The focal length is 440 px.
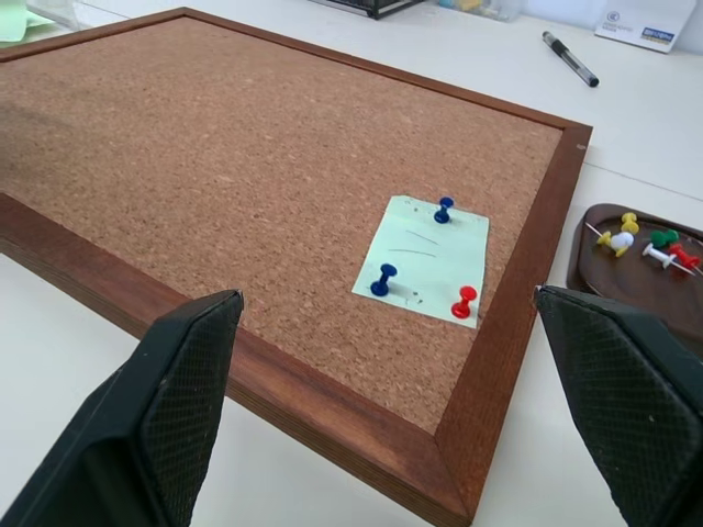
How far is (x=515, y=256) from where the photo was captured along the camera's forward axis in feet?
0.64

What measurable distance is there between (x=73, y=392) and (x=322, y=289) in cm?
9.5

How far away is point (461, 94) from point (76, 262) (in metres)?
0.28

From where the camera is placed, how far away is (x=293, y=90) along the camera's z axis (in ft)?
1.00

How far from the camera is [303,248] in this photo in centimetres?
18.7

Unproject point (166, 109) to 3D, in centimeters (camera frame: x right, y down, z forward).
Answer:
(-11.3, -9.8, 26.7)

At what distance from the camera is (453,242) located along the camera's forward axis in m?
0.20

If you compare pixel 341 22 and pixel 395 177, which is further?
pixel 341 22

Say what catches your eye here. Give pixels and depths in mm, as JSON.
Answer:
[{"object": "green note", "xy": [426, 255], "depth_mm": 189}, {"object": "tray", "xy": [599, 280], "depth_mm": 191}, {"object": "pushpins", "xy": [445, 209], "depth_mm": 203}]

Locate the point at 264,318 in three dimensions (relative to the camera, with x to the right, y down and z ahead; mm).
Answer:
(-30, 20, 158)

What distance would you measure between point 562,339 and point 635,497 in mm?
30

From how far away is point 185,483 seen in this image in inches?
2.76

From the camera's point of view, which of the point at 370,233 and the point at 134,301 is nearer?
the point at 134,301

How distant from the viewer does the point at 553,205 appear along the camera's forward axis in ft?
0.74

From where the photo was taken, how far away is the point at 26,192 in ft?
0.65

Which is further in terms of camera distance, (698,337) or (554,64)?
(554,64)

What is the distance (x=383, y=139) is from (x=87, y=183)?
0.16 m

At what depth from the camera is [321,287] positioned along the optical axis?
0.17 meters
